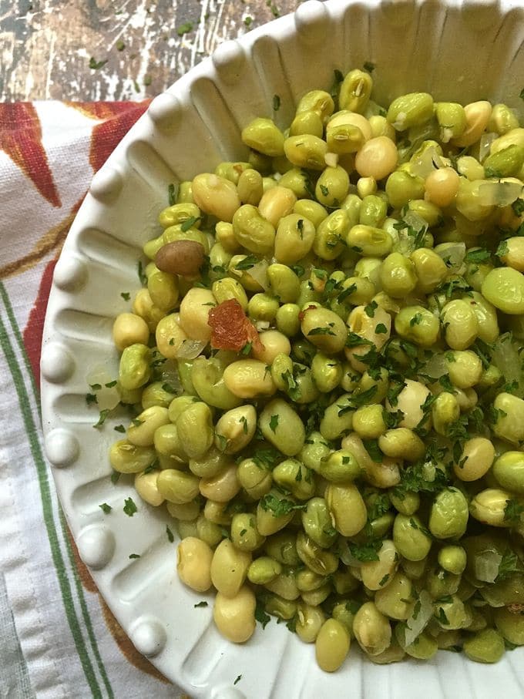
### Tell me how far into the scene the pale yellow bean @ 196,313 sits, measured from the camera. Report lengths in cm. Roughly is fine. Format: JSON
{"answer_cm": 24}

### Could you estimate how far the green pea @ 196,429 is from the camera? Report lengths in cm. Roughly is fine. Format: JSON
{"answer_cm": 23}

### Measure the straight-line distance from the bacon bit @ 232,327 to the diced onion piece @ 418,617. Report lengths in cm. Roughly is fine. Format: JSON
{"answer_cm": 8}

